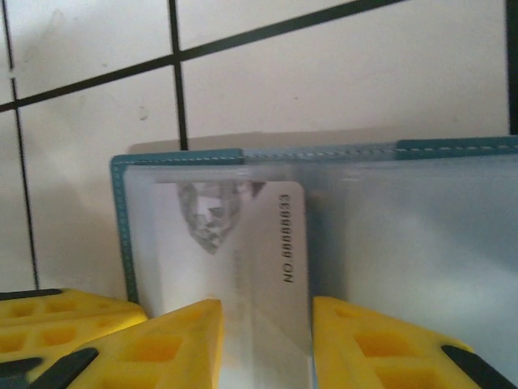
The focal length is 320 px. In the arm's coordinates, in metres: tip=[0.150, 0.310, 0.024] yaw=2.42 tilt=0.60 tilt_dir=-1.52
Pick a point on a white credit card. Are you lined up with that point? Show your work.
White credit card: at (259, 244)
Where the gripper would land if lowered vertically: (270, 312)
Gap right in the image ≈ -0.002 m
Gap up in the image ≈ 0.021 m
Image right, in the arm's axes = (cos(yaw), sin(yaw)) = (cos(2.42), sin(2.42)) = (-0.751, 0.661)
Image up, in the arm's axes = (-sin(yaw), cos(yaw)) = (-0.661, -0.751)
Move = gap right · image right + gap up · image up = -0.002 · (-0.751, 0.661) + 0.021 · (-0.661, -0.751) = (-0.012, -0.017) m
Goal = tip + move = (0.150, 0.310) + (-0.012, -0.017) = (0.138, 0.293) m
Length of the move = √((-0.012)² + (-0.017)²) = 0.021 m
Lined up (within 0.02 m)? 0.021 ≥ 0.02, so no
